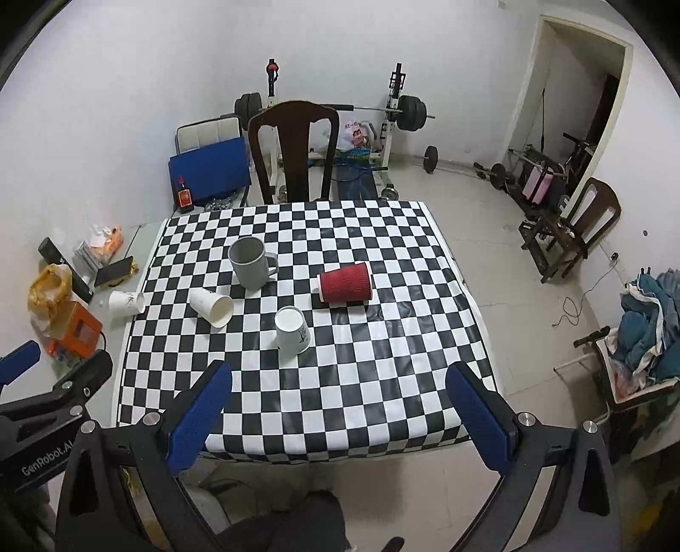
Locate a plain white paper cup and estimate the distance from the camera (m). Answer "N/A" if you can't see it. [211, 307], 0.498 m
Find a red ribbed paper cup. Give the pixel, then the depth in m. Answer "N/A" if you can't see it. [345, 282], 0.553 m
